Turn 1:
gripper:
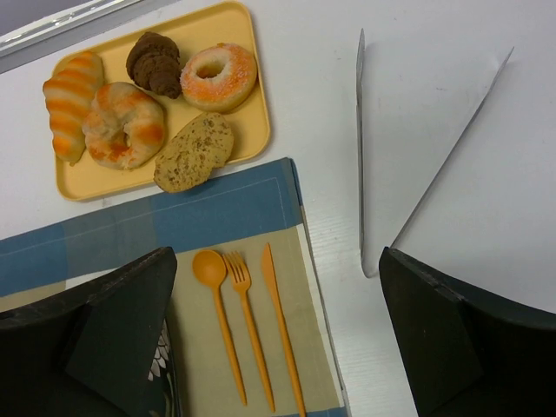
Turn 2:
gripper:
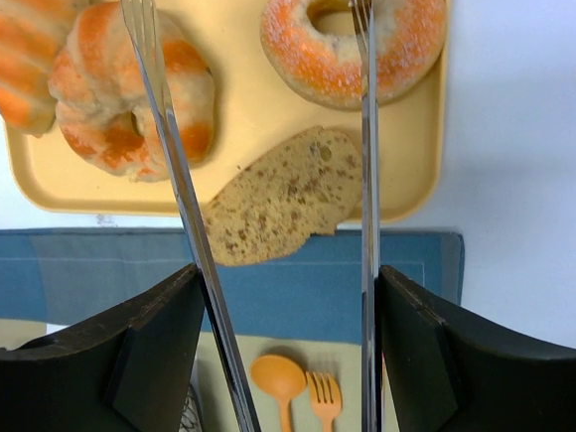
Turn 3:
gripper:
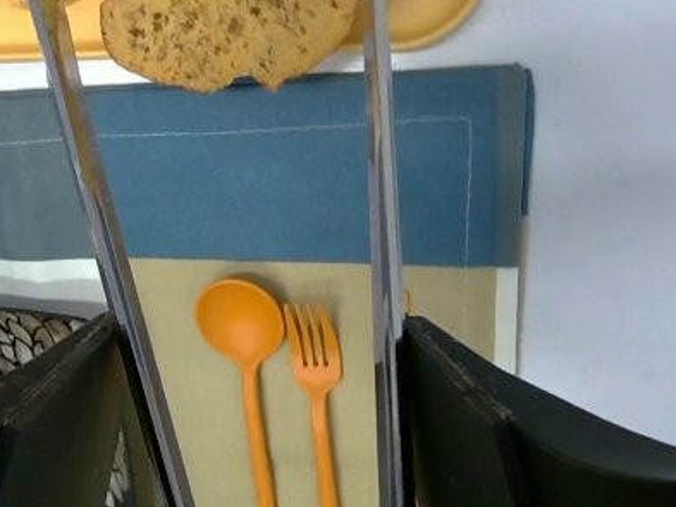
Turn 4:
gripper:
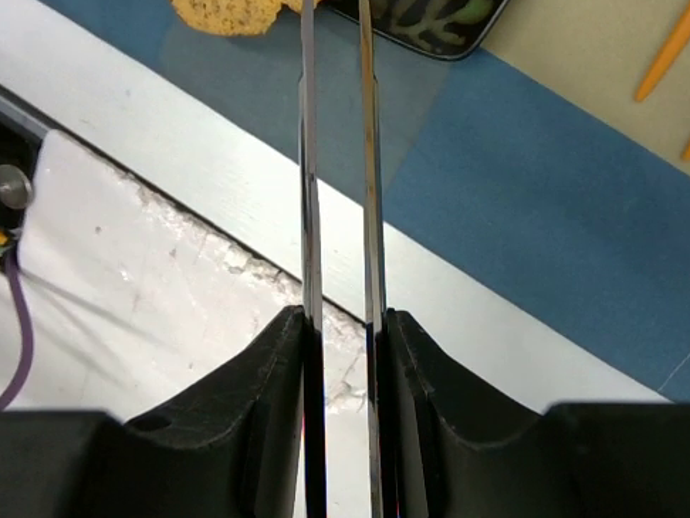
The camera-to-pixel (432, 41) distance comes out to 22.8 cm.
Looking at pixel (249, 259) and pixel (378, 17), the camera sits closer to pixel (378, 17).
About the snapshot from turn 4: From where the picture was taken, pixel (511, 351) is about 29.1 cm away.
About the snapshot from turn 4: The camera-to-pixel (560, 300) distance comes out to 27.3 cm.
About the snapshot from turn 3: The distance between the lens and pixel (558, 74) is 27.1 cm.
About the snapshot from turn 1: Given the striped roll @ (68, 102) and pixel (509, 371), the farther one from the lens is the striped roll @ (68, 102).
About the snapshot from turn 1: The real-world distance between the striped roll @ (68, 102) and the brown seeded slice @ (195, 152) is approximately 19.5 cm.
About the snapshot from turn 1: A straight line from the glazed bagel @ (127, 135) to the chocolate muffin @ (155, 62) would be 10.4 cm long.
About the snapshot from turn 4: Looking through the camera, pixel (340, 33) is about 25.8 cm away.
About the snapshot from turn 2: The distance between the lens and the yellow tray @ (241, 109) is 25.4 cm.
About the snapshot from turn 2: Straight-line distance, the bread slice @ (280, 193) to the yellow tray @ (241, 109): 6.9 cm.
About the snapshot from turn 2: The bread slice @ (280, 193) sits 22.3 cm from the camera.
